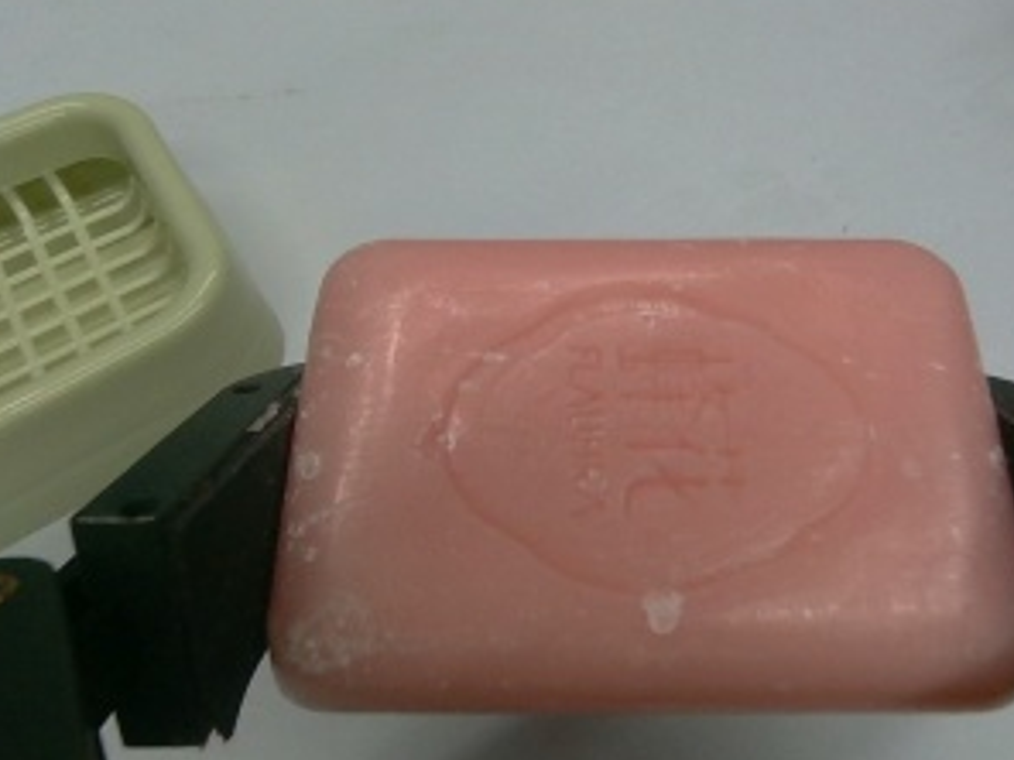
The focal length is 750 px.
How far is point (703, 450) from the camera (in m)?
0.073
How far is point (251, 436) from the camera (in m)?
0.075
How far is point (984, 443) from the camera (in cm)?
7.5
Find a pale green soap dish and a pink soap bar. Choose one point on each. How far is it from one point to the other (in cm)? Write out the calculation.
Pale green soap dish: pixel (49, 316), depth ~ 16.6 cm
Pink soap bar: pixel (649, 498), depth ~ 7.1 cm
Difference across the image ~ 12.4 cm
Depth difference = 16.6 - 7.1 = 9.5 cm
Total distance = sqrt(difference across the image**2 + depth difference**2) = sqrt(12.4**2 + 9.5**2) = 15.6 cm
